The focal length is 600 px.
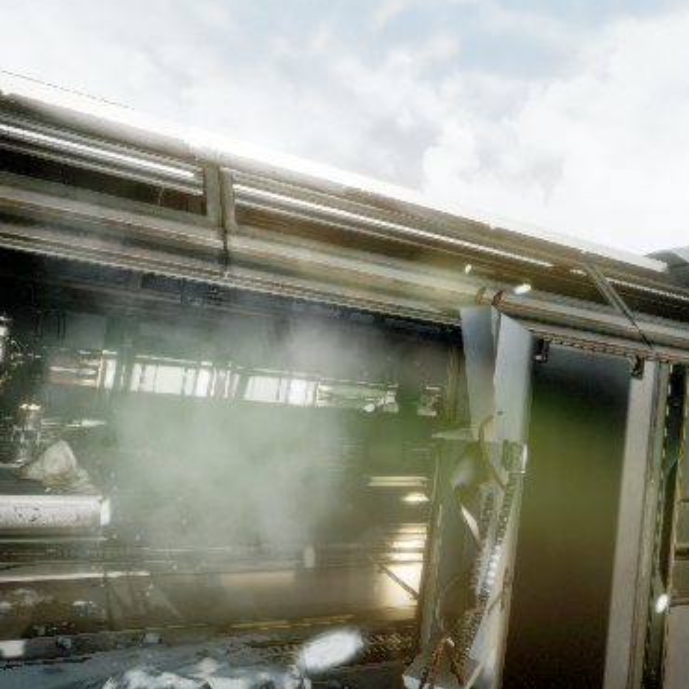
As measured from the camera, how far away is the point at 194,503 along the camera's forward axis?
31.3ft

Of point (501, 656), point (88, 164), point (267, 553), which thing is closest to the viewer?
point (501, 656)

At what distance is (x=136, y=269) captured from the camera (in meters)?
3.11

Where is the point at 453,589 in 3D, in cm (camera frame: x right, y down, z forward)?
(61, 133, 329)

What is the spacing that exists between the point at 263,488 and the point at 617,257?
6.98 m

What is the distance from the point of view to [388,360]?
12.9 meters

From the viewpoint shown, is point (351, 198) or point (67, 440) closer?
point (351, 198)

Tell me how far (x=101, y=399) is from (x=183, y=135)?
20.3 ft

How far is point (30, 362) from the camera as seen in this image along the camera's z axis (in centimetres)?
897

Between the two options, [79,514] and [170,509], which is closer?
[79,514]

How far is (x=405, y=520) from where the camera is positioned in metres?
10.8

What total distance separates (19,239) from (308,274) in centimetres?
154

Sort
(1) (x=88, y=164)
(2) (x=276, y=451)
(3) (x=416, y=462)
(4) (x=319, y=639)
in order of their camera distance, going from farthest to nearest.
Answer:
(3) (x=416, y=462) → (2) (x=276, y=451) → (4) (x=319, y=639) → (1) (x=88, y=164)

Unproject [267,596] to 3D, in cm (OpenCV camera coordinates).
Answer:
(-87, 293, 718)

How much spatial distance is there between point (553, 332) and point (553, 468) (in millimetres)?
1006

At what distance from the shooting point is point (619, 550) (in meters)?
4.46

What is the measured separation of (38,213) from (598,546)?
4277 millimetres

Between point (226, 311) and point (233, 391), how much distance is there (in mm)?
1958

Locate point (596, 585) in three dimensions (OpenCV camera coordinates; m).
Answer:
(1.88, 1.78, 4.38)

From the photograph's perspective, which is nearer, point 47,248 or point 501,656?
point 47,248

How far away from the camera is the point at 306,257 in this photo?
3.85 meters

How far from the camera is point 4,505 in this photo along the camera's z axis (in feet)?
27.9

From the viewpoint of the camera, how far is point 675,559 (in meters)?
4.50
